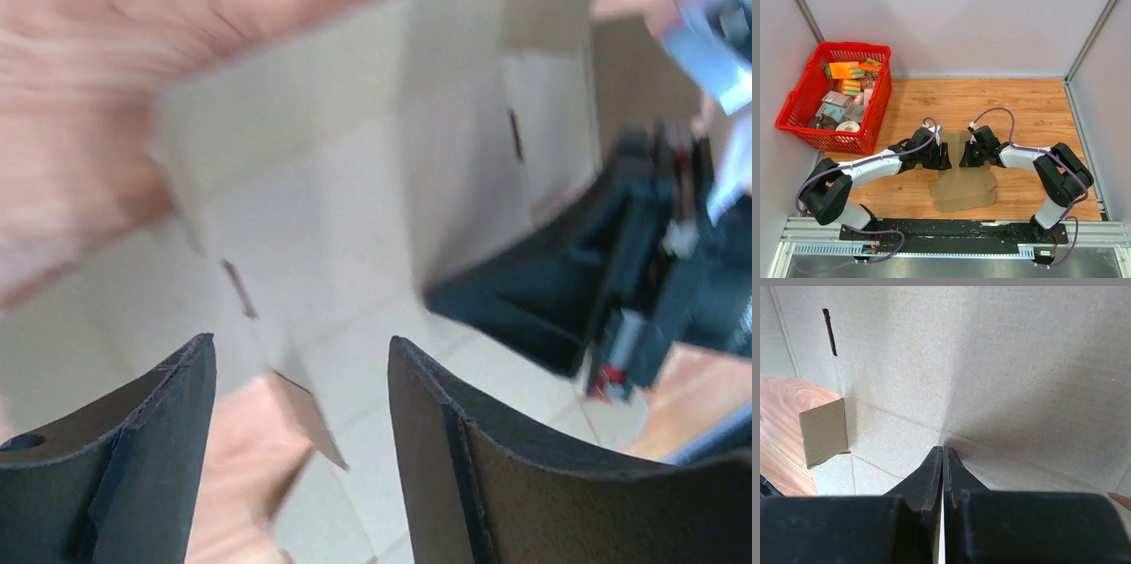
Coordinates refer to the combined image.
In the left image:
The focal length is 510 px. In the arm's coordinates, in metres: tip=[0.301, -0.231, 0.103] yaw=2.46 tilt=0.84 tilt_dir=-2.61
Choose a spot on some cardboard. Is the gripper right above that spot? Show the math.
Cardboard: pixel (352, 176)
Going straight down, the gripper lands at: (225, 300)
Offset right in the picture ≈ 0.060 m
Offset up in the picture ≈ 0.059 m
Picture right, in the arm's axes = (cos(yaw), sin(yaw)) = (cos(2.46), sin(2.46)) = (-0.777, 0.630)
Picture up, in the arm's axes = (-sin(yaw), cos(yaw)) = (-0.630, -0.777)
Move = offset right × picture right + offset up × picture up = 0.060 × (-0.777, 0.630) + 0.059 × (-0.630, -0.777) = (-0.084, -0.008) m
Target = tip + move = (0.301, -0.231) + (-0.084, -0.008) = (0.217, -0.239) m
Distance to move = √((-0.084)² + (-0.008)²) = 0.084 m
Lined up (within 0.02 m)? 0.084 ≥ 0.02, so no
